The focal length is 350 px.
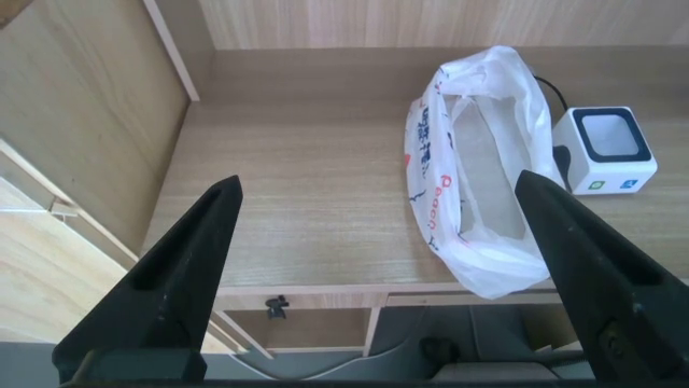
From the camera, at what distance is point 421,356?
1.049m

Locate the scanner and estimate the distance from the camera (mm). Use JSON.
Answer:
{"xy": [603, 146], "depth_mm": 481}

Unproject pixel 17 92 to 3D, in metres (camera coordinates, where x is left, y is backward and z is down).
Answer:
(0.289, -0.311, -0.096)

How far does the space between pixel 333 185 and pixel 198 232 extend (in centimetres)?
41.4

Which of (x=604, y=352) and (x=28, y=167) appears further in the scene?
(x=28, y=167)

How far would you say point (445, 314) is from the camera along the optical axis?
111.9 cm

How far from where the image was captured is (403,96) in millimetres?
619

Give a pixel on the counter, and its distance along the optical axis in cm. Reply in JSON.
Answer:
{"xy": [301, 184], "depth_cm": 51.2}

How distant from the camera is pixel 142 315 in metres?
0.073

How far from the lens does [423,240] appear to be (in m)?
0.463

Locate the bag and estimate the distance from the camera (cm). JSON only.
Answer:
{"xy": [424, 162], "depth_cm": 45.1}

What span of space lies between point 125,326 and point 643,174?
60.2cm

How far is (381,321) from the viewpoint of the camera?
110.8 cm

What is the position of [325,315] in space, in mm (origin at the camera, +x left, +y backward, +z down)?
(55, -1011, 327)

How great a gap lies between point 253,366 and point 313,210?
754mm

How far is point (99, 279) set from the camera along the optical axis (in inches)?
20.27

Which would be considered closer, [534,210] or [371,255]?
[534,210]

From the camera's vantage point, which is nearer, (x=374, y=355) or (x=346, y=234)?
(x=346, y=234)

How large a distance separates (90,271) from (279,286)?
279mm

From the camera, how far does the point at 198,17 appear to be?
61.0 cm
